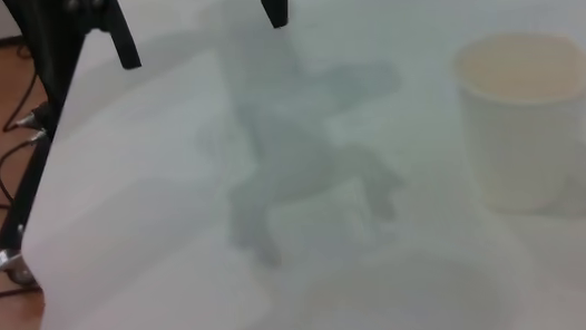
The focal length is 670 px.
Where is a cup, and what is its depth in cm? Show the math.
Location: (524, 81)
Edge pixels: (519, 34), (548, 204)
Apparent span = sqrt((548 - 519)**2 + (204 - 34)**2) = 172 px
True span ~ 10.1 cm
Depth = focal length * true span / apparent span = 670 * 10.1 / 172 = 39.3 cm
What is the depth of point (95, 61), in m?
0.591
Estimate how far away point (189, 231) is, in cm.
41.0
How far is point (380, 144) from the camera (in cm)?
45.9
